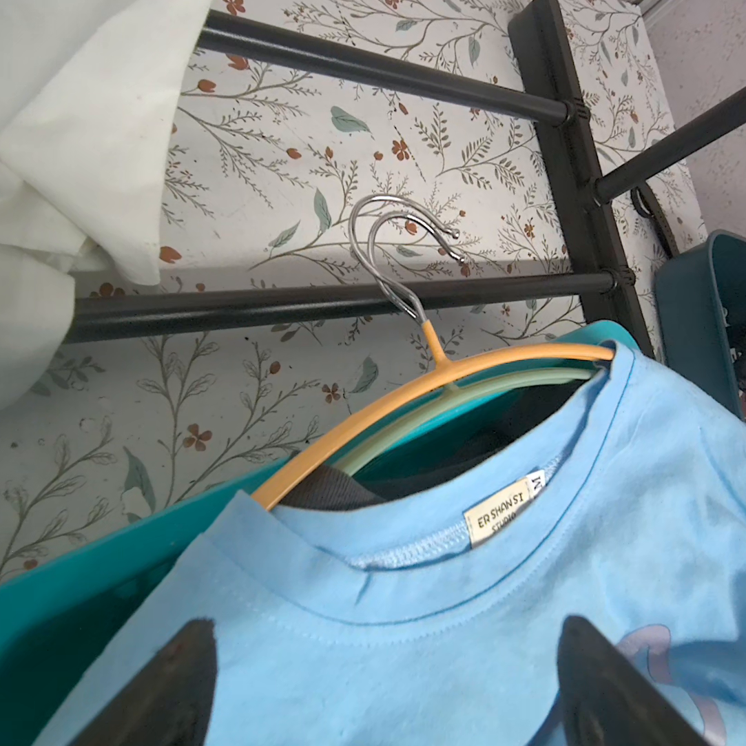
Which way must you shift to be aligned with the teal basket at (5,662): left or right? left
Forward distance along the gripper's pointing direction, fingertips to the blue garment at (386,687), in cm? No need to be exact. 3
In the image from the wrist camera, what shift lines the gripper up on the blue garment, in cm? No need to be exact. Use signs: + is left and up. +0, -6
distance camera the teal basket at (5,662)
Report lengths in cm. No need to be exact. 12
